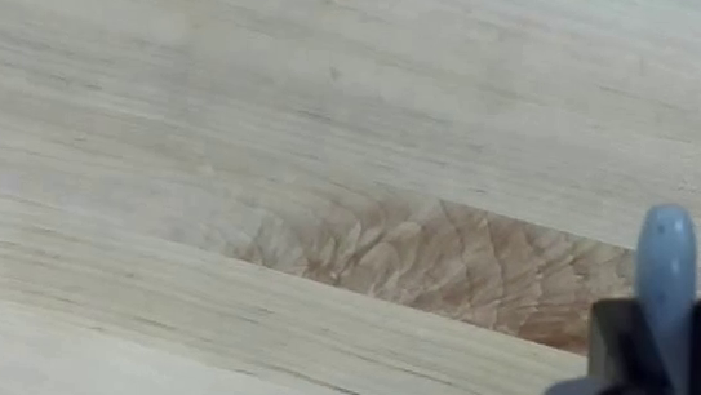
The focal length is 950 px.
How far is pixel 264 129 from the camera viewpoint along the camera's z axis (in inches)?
14.56

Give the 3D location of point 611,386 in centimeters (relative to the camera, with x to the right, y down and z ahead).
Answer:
(3.6, 2.6, 12.7)

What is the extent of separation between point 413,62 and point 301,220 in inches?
2.87

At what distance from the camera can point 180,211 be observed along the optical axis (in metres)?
0.379

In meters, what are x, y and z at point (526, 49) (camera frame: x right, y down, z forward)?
(0.064, -0.054, 0.343)

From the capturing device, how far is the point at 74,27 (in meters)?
0.390

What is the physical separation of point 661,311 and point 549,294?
178 mm

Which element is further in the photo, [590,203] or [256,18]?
[256,18]

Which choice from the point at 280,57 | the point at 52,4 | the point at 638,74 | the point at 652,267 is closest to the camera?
the point at 652,267

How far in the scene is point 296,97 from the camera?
14.42 inches

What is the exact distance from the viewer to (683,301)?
16.5 cm

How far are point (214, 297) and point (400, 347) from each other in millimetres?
75

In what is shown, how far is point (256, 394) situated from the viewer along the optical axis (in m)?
0.373

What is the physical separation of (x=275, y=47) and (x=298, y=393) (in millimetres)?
131

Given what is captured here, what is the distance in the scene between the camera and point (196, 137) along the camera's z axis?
37.7 centimetres

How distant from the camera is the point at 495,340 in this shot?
34.7 centimetres

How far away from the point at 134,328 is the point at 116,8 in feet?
0.403

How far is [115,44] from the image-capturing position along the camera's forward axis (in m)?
0.385

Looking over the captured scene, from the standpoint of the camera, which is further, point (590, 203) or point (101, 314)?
point (101, 314)

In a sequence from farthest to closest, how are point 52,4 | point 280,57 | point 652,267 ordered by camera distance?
point 52,4 > point 280,57 > point 652,267

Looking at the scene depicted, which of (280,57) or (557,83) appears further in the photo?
(280,57)

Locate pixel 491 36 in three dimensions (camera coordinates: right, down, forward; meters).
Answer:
(0.052, -0.058, 0.346)

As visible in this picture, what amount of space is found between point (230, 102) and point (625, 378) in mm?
261
